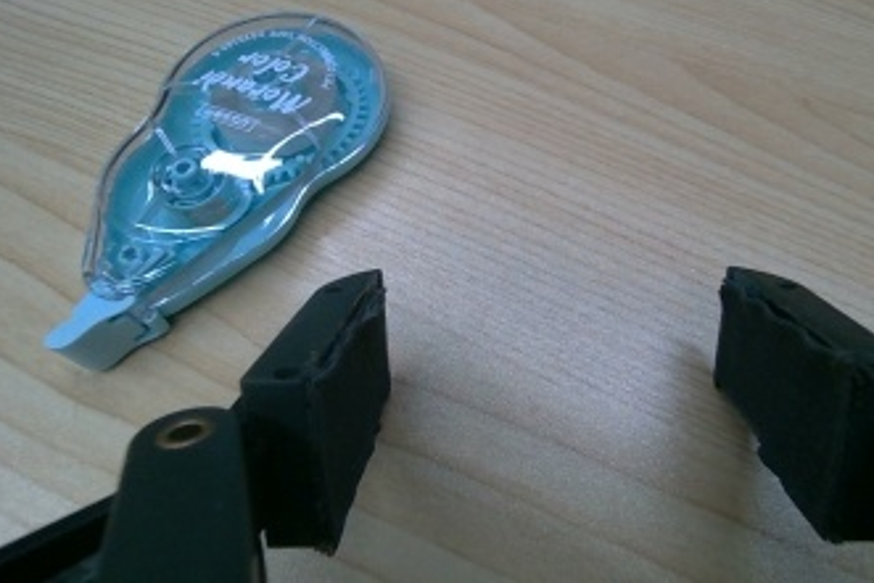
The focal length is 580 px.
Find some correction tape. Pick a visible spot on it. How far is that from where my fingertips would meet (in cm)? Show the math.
Where the fingertips would meet: at (548, 299), depth ≈ 11.2 cm
Correction tape: at (241, 135), depth ≈ 12.3 cm
Forward = object depth − fingertip depth = 12.3 − 11.2 = 1.1 cm
Right of the fingertips ≈ -6.5 cm
Down from the fingertips ≈ -3.5 cm
Total distance = √(forward² + right² + down²) = √(1.1² + (-6.5)² + (-3.5)²) = 7.5 cm
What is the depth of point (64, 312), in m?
0.12
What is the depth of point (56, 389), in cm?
10.8
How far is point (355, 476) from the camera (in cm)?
7.4
